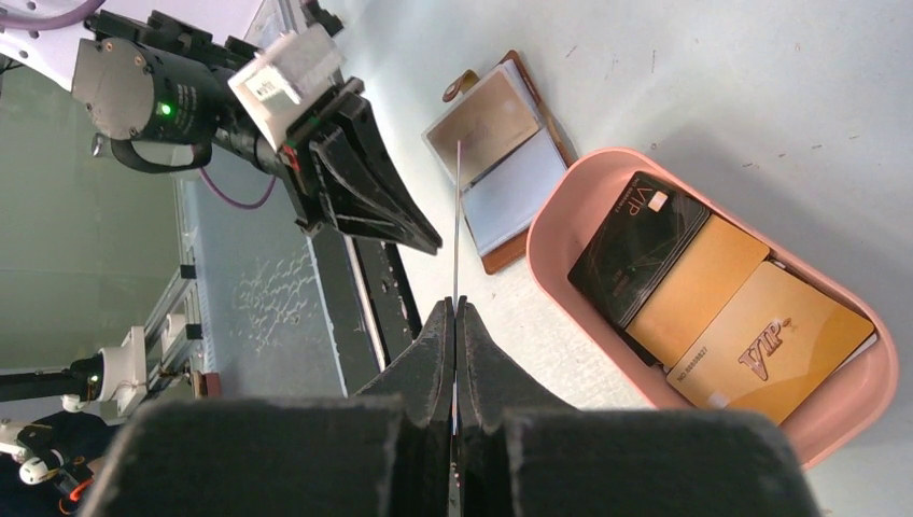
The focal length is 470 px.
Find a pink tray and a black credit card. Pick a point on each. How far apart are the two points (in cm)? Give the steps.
Pink tray: at (851, 399), depth: about 21.3 cm
Black credit card: at (655, 221), depth: about 27.9 cm
Difference in the image plane: about 10.8 cm
Depth difference = 27.9 - 21.3 = 6.6 cm
Distance = sqrt(difference in the image plane^2 + depth difference^2) = sqrt(10.8^2 + 6.6^2) = 12.7 cm
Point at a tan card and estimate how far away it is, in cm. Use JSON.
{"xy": [781, 336], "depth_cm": 23.1}
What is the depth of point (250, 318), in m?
0.680
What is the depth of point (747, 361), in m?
0.240
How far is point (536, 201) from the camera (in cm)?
34.2
